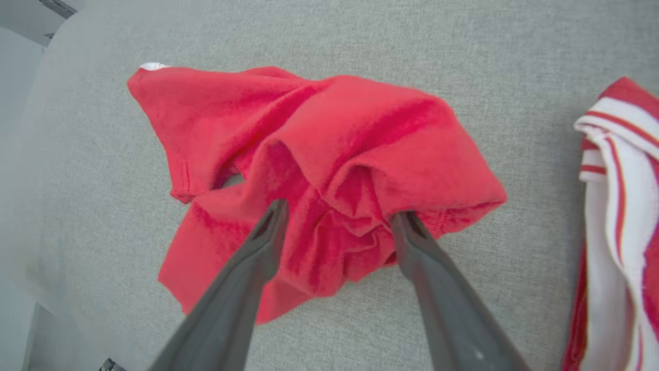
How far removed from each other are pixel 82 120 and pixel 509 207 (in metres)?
0.477

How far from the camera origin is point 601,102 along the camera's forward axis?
0.124m

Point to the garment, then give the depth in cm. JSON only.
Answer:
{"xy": [329, 144], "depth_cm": 9.8}

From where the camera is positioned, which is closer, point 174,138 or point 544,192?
point 544,192

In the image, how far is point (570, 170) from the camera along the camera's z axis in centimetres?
14.9

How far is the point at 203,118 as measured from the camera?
21.0 cm

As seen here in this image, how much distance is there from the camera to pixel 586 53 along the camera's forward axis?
0.517 ft

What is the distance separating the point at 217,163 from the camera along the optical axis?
19.1cm

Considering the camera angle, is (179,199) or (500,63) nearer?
(500,63)

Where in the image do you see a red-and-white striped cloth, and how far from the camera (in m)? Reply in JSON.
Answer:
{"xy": [612, 206], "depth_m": 0.117}

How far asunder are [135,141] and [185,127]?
104 millimetres

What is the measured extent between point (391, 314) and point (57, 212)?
1.402 feet

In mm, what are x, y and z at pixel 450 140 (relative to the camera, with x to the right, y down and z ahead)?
(46, -16, 96)

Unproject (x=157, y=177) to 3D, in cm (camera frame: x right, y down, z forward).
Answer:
(-17.4, -0.6, 25.4)

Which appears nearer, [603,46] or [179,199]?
[603,46]

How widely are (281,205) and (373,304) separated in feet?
0.373

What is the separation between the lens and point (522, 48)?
170 millimetres

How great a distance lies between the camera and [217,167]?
0.635 ft

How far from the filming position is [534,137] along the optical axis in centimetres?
15.8
